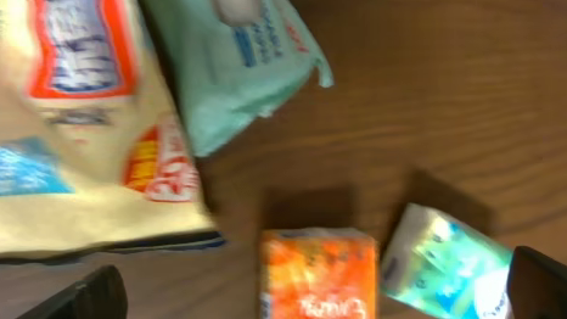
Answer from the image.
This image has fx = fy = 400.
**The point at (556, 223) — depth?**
26 cm

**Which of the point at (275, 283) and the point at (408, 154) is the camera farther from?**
the point at (408, 154)

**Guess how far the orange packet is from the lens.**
18 cm

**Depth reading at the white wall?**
I can't see the white wall here.

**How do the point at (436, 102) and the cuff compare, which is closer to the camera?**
I can't spot any cuff.

